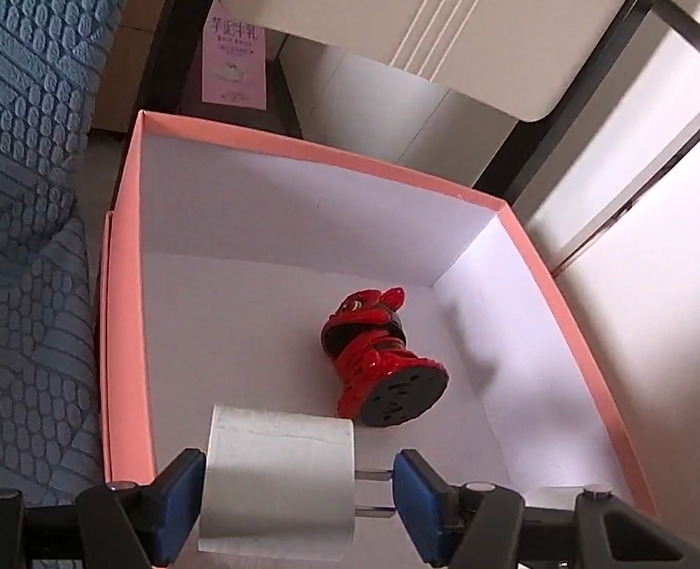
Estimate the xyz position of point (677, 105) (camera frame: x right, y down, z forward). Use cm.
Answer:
(29.8, -16.8, 40.0)

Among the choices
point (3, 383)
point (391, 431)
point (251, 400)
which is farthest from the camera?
point (391, 431)

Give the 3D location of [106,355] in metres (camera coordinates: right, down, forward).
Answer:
(-0.139, 0.039, 0.282)

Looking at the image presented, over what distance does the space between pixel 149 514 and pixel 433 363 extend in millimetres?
263

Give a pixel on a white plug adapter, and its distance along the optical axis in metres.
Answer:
(278,485), 0.123 metres

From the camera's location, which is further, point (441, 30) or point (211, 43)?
point (211, 43)

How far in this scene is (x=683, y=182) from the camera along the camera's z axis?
405 mm

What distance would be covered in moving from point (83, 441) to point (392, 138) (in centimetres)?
72.9

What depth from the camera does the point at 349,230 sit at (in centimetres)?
41.8

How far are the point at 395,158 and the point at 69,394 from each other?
67.5 cm

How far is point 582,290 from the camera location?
49.9 cm

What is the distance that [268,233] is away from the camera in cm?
39.3

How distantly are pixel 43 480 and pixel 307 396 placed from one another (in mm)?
183

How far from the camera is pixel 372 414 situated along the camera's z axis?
352 mm

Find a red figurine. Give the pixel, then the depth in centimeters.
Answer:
(378,356), 33.6 centimeters

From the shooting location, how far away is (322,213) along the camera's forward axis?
0.394 meters

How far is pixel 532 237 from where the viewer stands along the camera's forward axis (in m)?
0.546

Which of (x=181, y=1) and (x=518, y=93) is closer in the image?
(x=181, y=1)

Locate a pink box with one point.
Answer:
(122, 346)

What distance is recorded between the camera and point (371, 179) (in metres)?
0.382
